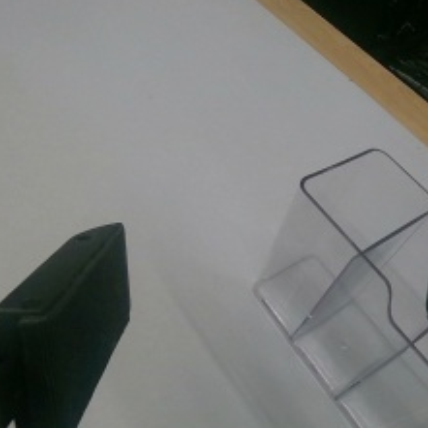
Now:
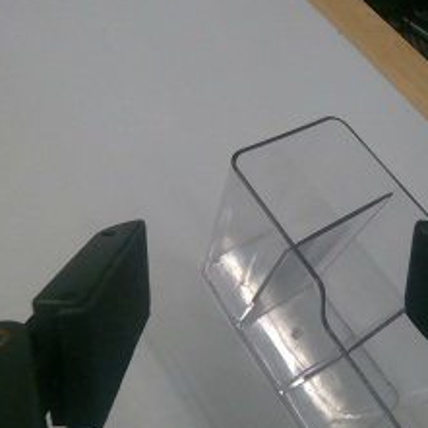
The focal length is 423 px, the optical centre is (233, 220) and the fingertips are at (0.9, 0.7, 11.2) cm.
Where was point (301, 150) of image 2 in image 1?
[353, 176]
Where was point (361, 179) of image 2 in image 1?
[403, 200]
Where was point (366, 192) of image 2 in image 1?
[410, 211]
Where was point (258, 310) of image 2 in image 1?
[312, 324]
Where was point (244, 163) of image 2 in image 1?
[312, 187]
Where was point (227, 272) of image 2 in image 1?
[280, 290]
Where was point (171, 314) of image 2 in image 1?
[229, 329]
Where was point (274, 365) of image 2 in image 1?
[328, 373]
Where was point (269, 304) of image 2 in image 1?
[321, 318]
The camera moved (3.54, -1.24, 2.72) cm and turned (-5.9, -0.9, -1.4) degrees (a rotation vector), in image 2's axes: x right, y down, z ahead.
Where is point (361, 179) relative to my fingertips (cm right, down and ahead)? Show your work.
Match in image 1: (403, 200)
Lens distortion: small
Corrected for the turn = (403, 200) rotated by (5.9, 0.9, 1.4) degrees = (413, 160)
Disparity in x = 413 − 361 = 52 px
Pixels from centre = 413 − 233 = 180 px
Depth = (focal length × move right − pixels from centre × move ahead) ÷ disparity = (423 × 3.54 − 180 × 2.72) ÷ 52 = (1497.42 − 489.6) ÷ 52 = 1007.82 ÷ 52 = 19.4 cm
Right of the camera = (x − centre x) × depth ÷ focal length = (361 − 233) × 19.4 ÷ 423 = 5.9 cm
Down from the camera = (y − centre y) × depth ÷ focal length = (179 − 220) × 19.4 ÷ 423 = -1.9 cm
From the fingertips = (right, down, depth) − fingertips = (5.9, -1.9, 19.4) − (0.9, 0.7, 11.2) = (5.0, -2.6, 8.2) cm
Between the fingers? no
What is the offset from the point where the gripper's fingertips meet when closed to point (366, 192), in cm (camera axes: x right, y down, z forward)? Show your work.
Match in image 1: (410, 211)
Lens distortion: small
Corrected for the turn = (410, 211) rotated by (5.9, 0.9, 1.4) degrees = (420, 171)
Disparity in x = 420 − 366 = 54 px
Pixels from centre = 420 − 233 = 187 px
Depth = (focal length × move right − pixels from centre × move ahead) ÷ disparity = (423 × 3.54 − 187 × 2.72) ÷ 54 = (1497.42 − 508.64) ÷ 54 = 988.78 ÷ 54 = 18.3 cm
Right of the camera = (x − centre x) × depth ÷ focal length = (366 − 233) × 18.3 ÷ 423 = 5.8 cm
Down from the camera = (y − centre y) × depth ÷ focal length = (192 − 220) × 18.3 ÷ 423 = -1.2 cm
From the fingertips = (right, down, depth) − fingertips = (5.8, -1.2, 18.3) − (0.9, 0.7, 11.2) = (4.9, -1.9, 7.1) cm
Between the fingers? no
